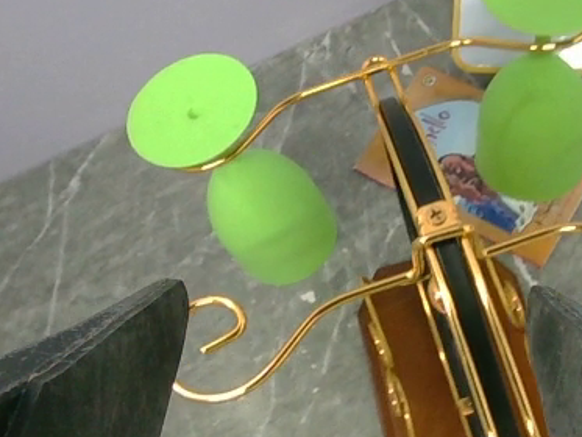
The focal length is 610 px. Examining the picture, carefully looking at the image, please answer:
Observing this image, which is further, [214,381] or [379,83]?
[379,83]

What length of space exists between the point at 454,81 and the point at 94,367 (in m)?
0.539

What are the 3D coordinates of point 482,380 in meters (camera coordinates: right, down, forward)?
(0.071, 0.060, 0.219)

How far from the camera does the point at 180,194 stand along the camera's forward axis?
24.83 inches

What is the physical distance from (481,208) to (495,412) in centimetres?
33.4

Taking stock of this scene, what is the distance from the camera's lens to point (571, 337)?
0.112 meters

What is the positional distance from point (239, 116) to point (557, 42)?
0.559ft

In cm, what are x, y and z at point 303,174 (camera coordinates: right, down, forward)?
(1.0, -3.1, 43.0)

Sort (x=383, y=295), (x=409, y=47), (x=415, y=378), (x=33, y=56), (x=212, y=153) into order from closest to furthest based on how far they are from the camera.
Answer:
(x=212, y=153) → (x=415, y=378) → (x=383, y=295) → (x=33, y=56) → (x=409, y=47)

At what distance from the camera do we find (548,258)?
501 mm

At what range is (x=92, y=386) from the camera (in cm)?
10.4

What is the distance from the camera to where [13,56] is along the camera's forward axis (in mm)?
573

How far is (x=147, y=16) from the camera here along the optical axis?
0.583m

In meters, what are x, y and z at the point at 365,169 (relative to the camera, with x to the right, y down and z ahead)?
(0.072, -0.047, 0.579)

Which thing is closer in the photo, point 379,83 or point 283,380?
point 283,380

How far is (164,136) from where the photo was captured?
0.337m

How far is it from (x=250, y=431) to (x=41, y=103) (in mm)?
376

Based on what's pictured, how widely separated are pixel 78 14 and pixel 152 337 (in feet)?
1.641

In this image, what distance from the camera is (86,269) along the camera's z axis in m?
0.626

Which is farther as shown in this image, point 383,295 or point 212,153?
point 383,295

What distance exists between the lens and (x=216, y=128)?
13.01 inches

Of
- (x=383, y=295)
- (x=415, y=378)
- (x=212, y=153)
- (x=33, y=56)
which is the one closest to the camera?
(x=212, y=153)

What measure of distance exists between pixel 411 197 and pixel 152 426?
151mm
